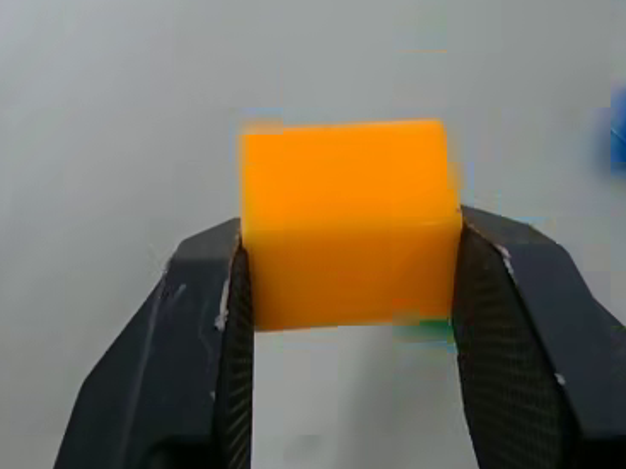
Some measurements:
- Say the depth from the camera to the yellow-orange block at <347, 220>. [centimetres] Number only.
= 8.7
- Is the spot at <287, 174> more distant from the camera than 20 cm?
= No
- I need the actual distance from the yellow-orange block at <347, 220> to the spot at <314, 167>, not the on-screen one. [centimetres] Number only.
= 0.9
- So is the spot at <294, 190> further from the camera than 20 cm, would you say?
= No
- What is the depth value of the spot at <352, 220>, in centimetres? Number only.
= 8.7
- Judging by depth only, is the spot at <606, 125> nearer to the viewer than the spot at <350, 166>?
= No
